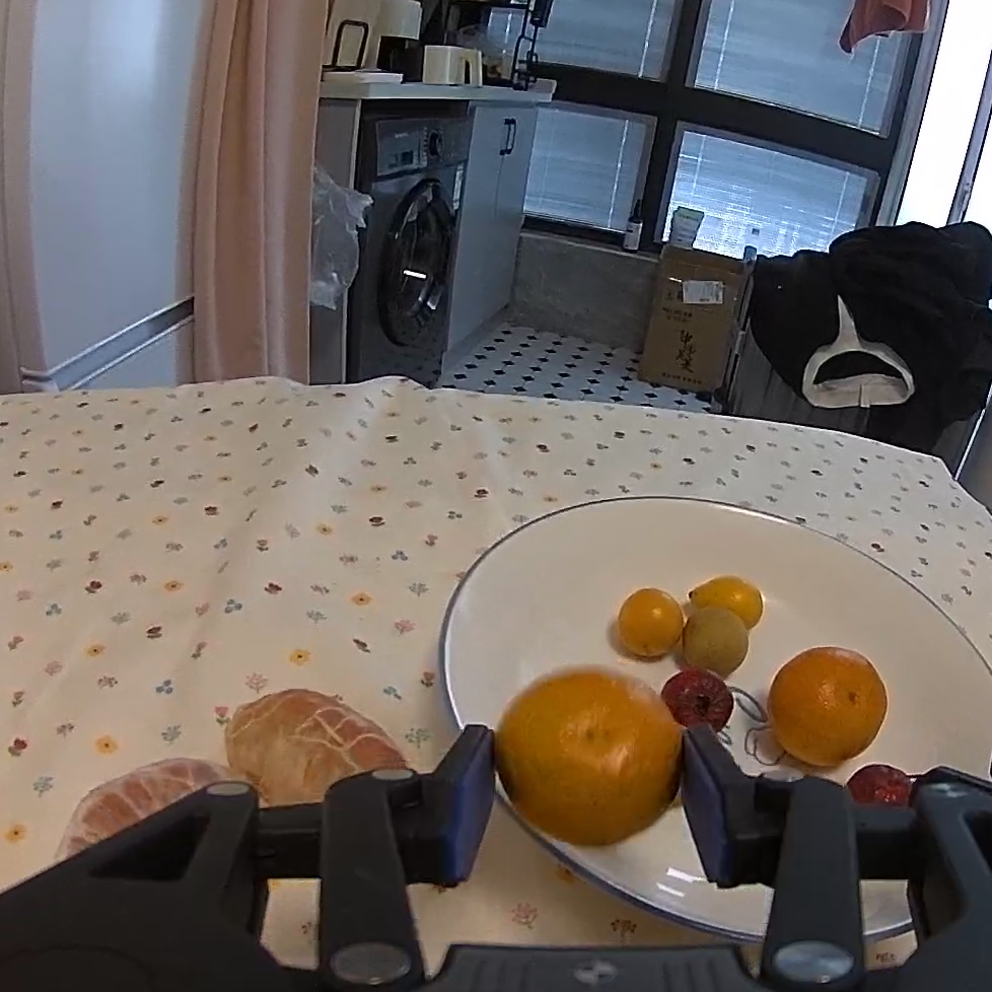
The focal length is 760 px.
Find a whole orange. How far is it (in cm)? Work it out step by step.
Pixel: (586, 744)
Edges: (496, 756), (679, 756)
Size in the image = 679 - 496 = 183 px
Actual size ~ 3.5 cm
Depth = focal length * actual size / size in the image = 760 * 3.5 / 183 = 14.5 cm
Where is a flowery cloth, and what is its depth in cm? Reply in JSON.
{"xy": [51, 606], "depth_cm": 25.5}
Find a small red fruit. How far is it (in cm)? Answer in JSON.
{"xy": [699, 698], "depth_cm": 25.0}
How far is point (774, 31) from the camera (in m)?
2.099
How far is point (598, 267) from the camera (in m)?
2.594
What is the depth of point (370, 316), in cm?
161.1
